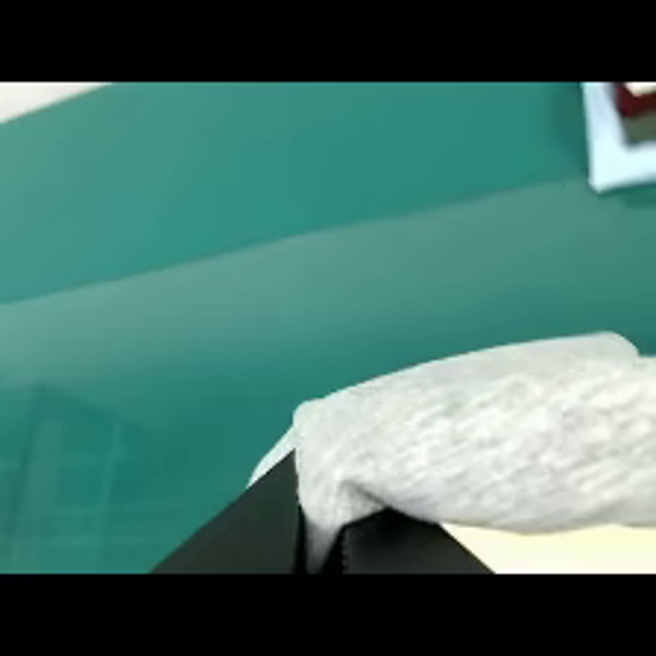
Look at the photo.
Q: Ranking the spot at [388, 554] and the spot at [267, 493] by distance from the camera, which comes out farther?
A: spot at [267, 493]
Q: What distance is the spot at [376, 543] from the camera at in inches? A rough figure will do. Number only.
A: 5
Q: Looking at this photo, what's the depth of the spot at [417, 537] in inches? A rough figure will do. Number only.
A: 5
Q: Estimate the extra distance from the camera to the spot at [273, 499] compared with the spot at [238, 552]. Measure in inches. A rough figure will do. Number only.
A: 1
